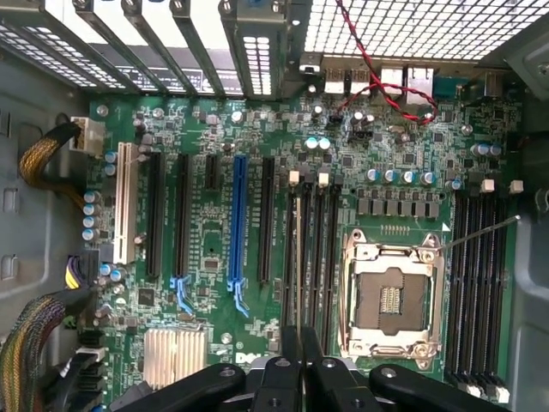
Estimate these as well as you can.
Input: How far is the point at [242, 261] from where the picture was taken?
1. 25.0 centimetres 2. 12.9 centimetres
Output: 1
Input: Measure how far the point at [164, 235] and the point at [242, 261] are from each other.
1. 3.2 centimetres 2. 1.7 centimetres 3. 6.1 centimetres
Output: 3
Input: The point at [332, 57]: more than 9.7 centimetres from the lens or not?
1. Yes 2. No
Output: 1
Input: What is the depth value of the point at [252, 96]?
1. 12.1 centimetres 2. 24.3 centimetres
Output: 2
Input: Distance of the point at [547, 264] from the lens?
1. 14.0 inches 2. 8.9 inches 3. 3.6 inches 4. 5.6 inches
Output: 2
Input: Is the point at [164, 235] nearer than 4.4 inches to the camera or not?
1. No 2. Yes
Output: 1
